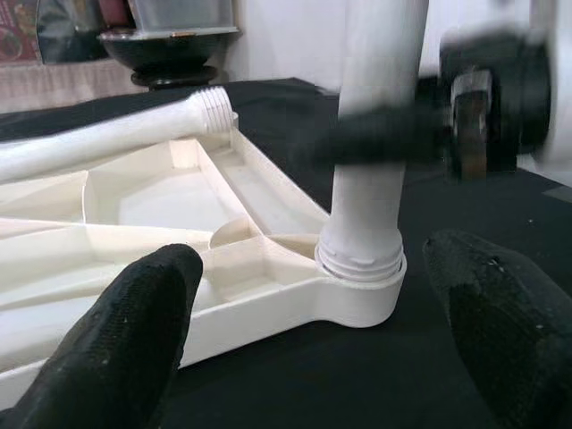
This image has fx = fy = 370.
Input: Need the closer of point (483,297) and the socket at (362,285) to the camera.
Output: The nearer one is point (483,297).
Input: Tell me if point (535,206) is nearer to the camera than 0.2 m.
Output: No.
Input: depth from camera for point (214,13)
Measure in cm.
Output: Roughly 92.6 cm.
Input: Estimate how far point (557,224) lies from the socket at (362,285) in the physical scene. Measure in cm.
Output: roughly 24.8 cm
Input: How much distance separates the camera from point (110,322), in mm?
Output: I'd say 63 mm.
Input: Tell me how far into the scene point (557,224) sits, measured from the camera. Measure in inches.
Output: Around 13.2 in.
